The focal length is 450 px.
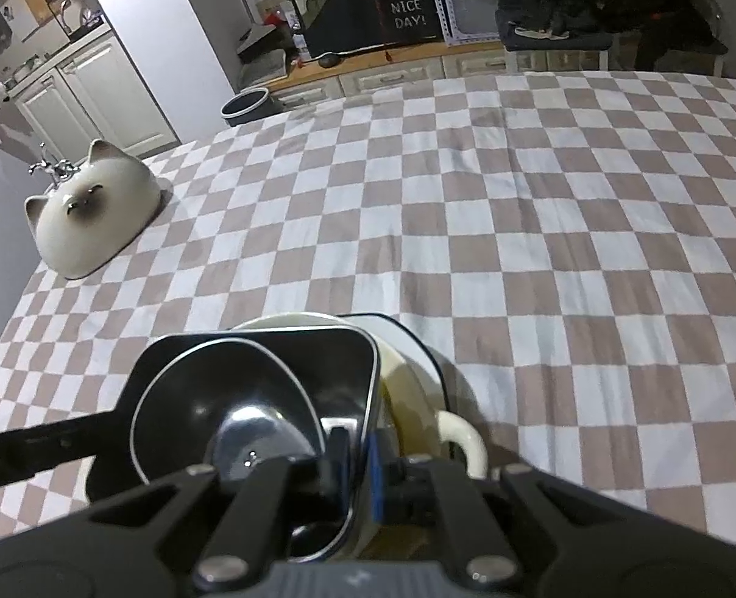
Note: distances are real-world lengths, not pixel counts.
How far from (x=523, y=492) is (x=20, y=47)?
141.20 inches

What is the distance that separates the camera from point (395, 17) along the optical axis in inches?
69.73

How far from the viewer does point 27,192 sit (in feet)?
3.297

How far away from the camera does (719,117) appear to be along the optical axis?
1.301ft

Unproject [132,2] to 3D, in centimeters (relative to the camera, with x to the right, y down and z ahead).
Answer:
(-110.3, -145.6, 161.8)

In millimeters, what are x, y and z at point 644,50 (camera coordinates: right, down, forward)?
(997, -923, 1241)

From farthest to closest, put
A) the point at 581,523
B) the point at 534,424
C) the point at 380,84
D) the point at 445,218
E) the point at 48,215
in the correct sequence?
the point at 380,84
the point at 48,215
the point at 445,218
the point at 534,424
the point at 581,523

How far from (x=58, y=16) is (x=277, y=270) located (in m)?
2.695

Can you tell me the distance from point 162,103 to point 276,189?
212.9 centimetres

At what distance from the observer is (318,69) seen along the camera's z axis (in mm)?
1996

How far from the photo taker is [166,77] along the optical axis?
6.524ft

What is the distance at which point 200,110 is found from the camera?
7.096ft

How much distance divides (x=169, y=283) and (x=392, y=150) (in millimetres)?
279

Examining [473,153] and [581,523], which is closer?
[581,523]

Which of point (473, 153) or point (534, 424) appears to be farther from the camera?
point (473, 153)

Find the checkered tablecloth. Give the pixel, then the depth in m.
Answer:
(541,226), 0.363 m

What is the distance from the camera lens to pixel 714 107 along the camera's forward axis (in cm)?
40.9

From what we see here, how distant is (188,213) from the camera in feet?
1.711
